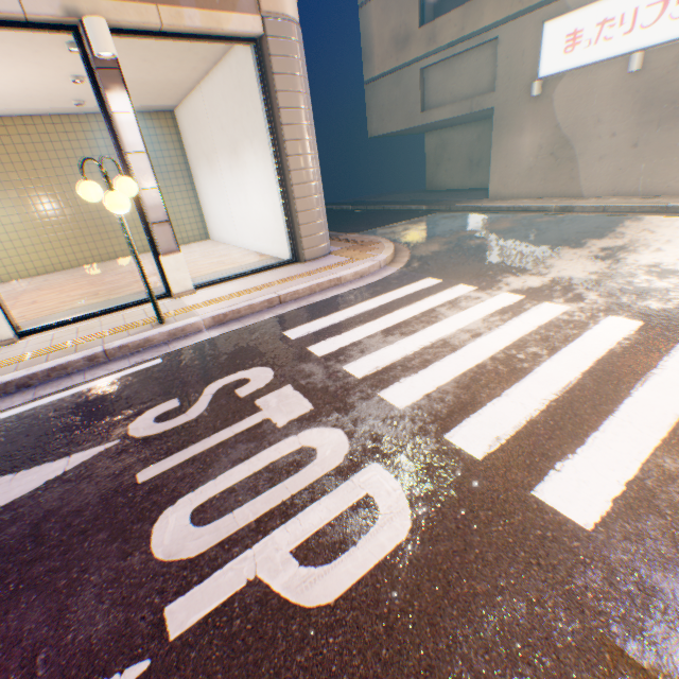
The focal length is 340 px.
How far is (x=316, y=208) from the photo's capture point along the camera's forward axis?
7.84 meters

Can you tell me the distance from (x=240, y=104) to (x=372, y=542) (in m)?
9.10

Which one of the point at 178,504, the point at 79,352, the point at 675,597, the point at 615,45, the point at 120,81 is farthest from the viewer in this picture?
the point at 615,45

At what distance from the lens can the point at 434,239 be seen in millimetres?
9680

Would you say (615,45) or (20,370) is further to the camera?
(615,45)

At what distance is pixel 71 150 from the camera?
10.6 metres

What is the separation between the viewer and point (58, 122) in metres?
10.3

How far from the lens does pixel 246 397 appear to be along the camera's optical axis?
367 cm

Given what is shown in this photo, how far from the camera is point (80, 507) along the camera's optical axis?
2.60m

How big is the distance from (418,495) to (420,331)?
2.58 metres

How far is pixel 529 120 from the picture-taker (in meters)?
12.1

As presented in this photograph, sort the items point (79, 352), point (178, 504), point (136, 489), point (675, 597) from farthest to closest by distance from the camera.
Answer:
point (79, 352) → point (136, 489) → point (178, 504) → point (675, 597)

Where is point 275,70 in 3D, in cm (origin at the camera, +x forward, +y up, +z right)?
(646, 512, -122)

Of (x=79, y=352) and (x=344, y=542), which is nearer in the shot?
(x=344, y=542)

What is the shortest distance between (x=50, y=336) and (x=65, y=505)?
13.8 ft

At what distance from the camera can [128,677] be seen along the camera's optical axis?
1.64m

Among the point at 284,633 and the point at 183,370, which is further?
the point at 183,370

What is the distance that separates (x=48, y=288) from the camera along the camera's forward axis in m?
9.34

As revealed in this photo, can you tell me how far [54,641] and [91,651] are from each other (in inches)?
10.0

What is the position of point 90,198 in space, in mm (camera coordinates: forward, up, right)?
(4742, 1964, -3475)

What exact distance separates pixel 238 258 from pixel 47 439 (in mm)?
7140

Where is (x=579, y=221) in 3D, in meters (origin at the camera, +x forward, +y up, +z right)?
(9.41, 3.28, 6.66)

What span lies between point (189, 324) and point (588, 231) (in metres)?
9.19
